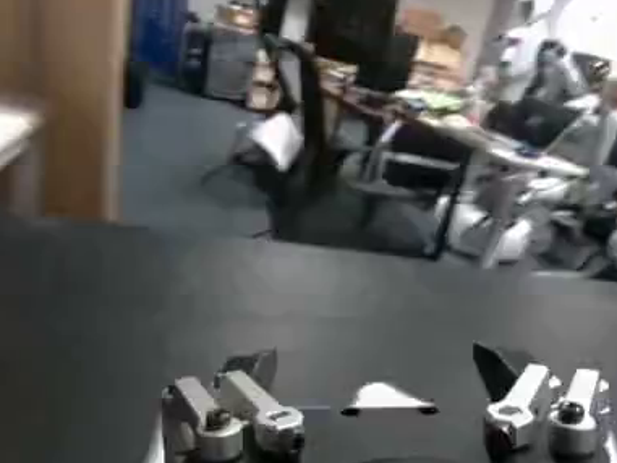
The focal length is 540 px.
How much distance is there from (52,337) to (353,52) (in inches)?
86.39

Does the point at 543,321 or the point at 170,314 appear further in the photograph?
the point at 543,321

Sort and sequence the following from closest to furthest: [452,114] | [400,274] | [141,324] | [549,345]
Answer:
[141,324] < [549,345] < [400,274] < [452,114]

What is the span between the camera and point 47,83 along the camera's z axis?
45.76 inches

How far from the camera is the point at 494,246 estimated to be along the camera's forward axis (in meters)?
1.953

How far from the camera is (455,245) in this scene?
3009 mm

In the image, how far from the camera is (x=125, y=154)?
12.261 ft

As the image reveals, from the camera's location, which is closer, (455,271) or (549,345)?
(549,345)

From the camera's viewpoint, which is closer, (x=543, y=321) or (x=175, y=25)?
(x=543, y=321)

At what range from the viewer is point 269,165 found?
393.4 cm

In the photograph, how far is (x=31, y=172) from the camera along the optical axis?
1.121 meters

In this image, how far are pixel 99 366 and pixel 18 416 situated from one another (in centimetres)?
6.2

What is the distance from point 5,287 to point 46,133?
0.785m

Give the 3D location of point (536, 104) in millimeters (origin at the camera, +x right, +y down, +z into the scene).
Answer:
(888, -494, 2002)

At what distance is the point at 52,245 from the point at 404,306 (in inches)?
13.72

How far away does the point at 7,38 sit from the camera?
1.178 meters

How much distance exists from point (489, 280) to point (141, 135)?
4.029m

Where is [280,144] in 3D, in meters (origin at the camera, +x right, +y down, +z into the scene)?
(-0.174, -0.576, 3.582)

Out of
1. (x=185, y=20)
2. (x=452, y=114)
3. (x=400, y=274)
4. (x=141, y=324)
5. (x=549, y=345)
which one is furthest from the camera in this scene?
(x=185, y=20)

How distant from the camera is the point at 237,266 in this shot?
0.558 m

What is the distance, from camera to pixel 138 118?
4701 millimetres

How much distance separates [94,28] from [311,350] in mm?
802

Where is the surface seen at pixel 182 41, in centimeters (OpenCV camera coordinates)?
(-145.4, -221.7, 634.7)
